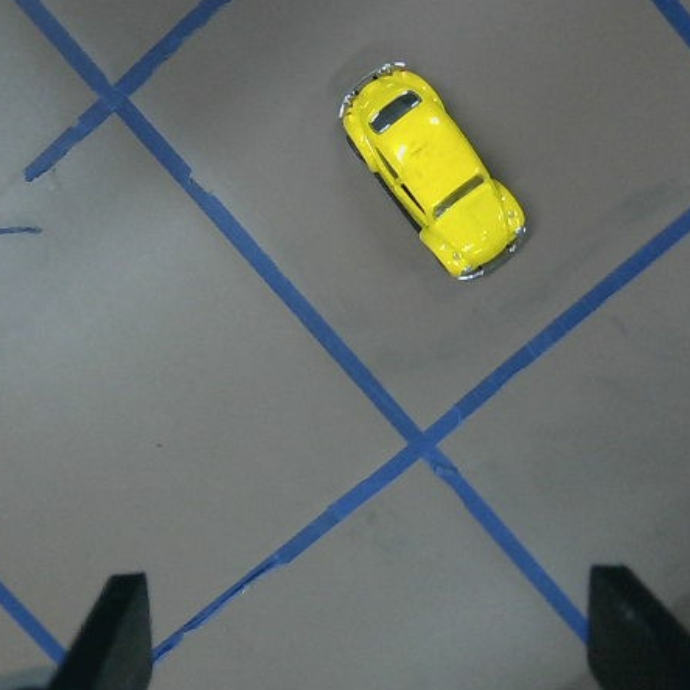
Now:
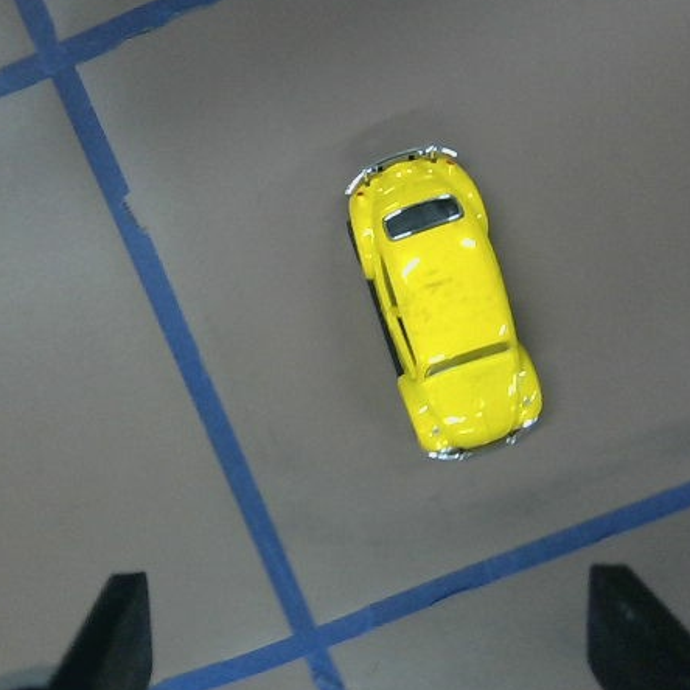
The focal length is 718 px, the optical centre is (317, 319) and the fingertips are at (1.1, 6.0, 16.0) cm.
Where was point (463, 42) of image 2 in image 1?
out of view
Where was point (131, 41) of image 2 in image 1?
[160, 67]
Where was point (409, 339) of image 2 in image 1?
[414, 196]
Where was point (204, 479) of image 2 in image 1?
[307, 352]
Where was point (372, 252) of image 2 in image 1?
[369, 149]
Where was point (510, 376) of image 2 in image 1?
[494, 201]
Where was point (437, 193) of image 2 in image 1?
[399, 92]
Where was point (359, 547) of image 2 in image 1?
[433, 364]
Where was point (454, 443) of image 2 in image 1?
[473, 264]
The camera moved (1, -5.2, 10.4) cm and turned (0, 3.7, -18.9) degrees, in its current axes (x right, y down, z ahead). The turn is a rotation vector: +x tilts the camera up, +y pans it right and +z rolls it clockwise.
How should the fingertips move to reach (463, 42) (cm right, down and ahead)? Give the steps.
Same point in image 1: out of view, so can't triangulate
Depth by eye ~ 26.2 cm
Right of the camera = (x - centre x) * depth / focal length = (463 - 317) * 26.2 / 718 = 5.3 cm
Down from the camera = (y - centre y) * depth / focal length = (42 - 319) * 26.2 / 718 = -10.1 cm
From the fingertips = (right, down, depth) - fingertips = (5.3, -10.1, 26.2) - (1.1, 6.0, 16.0) = (4.2, -16.1, 10.2) cm
Is that point where the fingertips would close? no
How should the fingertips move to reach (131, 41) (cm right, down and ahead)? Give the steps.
Same point in image 1: (160, 67)
Lens distortion: small
Without the rotation = (160, 67) rotated by (0, -3.7, 18.9) degrees = (203, 19)
Parallax in x = 203 - 131 = 72 px
Pixels from centre = 203 - 317 = -114 px
Depth = (focal length * move right - pixels from centre * move ahead) / parallax = (718 * 1 - (-114) * 10.4) / 72 = (718 - (-1185.6)) / 72 = 1903.6 / 72 = 26.4 cm
Right of the camera = (x - centre x) * depth / focal length = (131 - 317) * 26.4 / 718 = -6.8 cm
Down from the camera = (y - centre y) * depth / focal length = (41 - 319) * 26.4 / 718 = -10.2 cm
From the fingertips = (right, down, depth) - fingertips = (-6.8, -10.2, 26.4) - (1.1, 6.0, 16.0) = (-7.9, -16.2, 10.4) cm
Is that point where the fingertips would close? no
